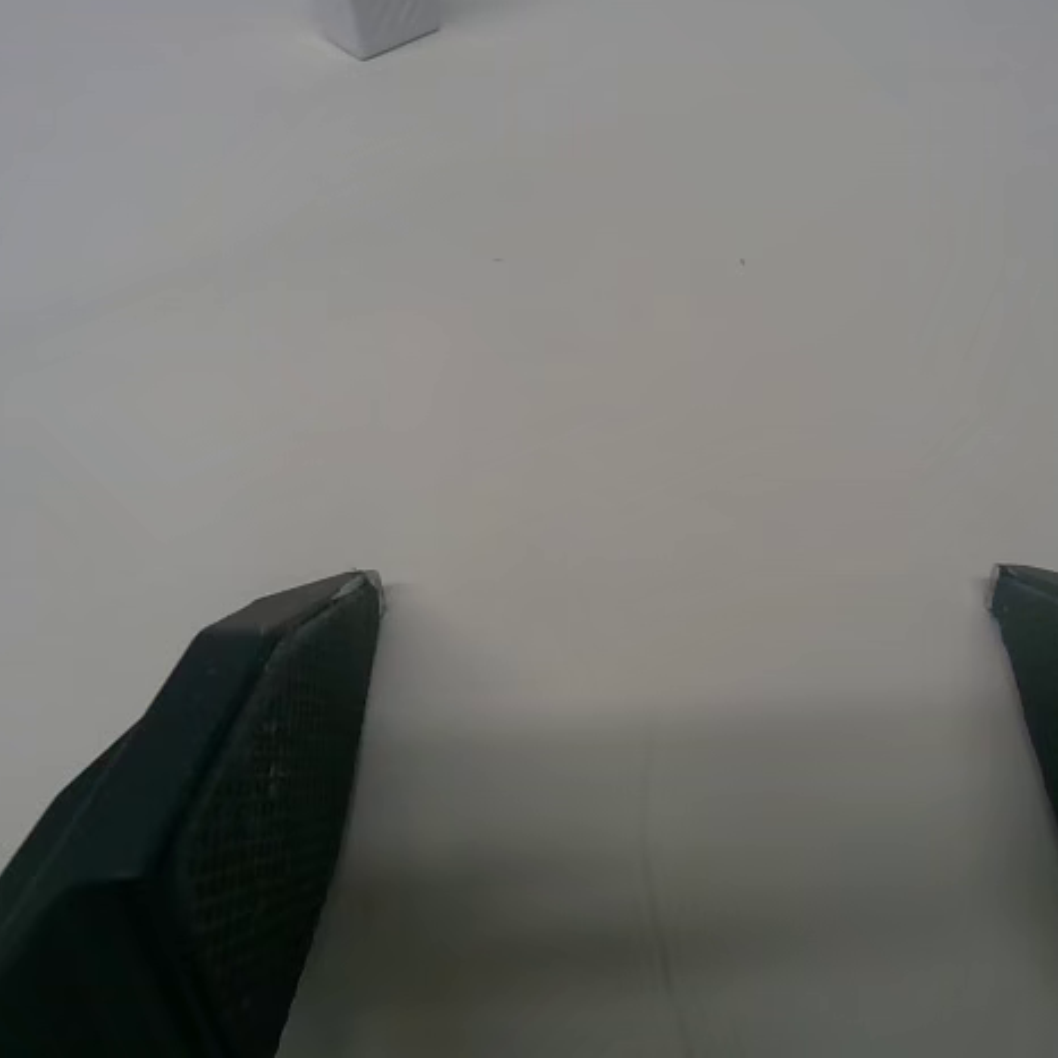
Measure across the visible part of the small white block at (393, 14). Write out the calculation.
Physical size ≈ 2.6 cm
Opposite edges: (312, 14), (439, 14)
Apparent size = 439 − 312 = 127 px
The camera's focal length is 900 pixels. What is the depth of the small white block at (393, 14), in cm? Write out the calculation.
Depth = focal length × physical size ÷ apparent size = 900 × 2.6 ÷ 127 = 18.4 cm
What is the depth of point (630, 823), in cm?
8.9
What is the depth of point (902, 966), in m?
0.082
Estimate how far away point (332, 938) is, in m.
0.084
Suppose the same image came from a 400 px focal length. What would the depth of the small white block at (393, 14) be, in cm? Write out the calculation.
Depth = focal length × physical size ÷ apparent size = 400 × 2.6 ÷ 127 = 8.2 cm
